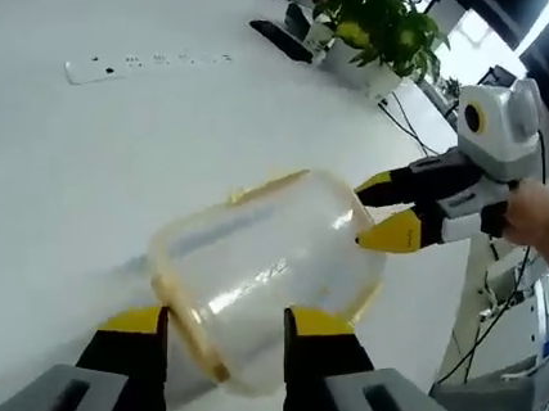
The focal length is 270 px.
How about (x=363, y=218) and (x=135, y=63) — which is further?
(x=135, y=63)

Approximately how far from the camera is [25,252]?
0.433 feet

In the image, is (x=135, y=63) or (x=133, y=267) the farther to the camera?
(x=135, y=63)

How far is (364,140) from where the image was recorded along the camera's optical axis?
493mm

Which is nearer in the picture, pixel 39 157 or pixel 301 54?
pixel 39 157

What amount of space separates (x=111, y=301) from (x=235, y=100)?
0.29 metres

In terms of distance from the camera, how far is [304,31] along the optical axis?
0.63 metres

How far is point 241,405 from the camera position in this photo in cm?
16.6

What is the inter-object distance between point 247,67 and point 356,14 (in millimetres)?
308

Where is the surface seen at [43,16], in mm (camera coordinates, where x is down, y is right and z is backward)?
(-315, -369, -239)

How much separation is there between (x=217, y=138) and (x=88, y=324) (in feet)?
0.75

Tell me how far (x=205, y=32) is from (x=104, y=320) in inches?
19.35

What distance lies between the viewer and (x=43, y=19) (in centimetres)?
23.6

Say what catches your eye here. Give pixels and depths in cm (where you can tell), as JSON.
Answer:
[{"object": "power strip", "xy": [148, 64], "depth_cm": 29.8}, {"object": "white desk", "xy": [13, 186], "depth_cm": 14.3}, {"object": "clear plastic food container", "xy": [264, 276]}]

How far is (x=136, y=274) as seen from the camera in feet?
0.58

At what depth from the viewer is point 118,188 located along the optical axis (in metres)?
0.20

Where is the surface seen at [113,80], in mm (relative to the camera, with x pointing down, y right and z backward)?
(-147, -185, -254)

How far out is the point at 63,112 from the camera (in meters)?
0.20
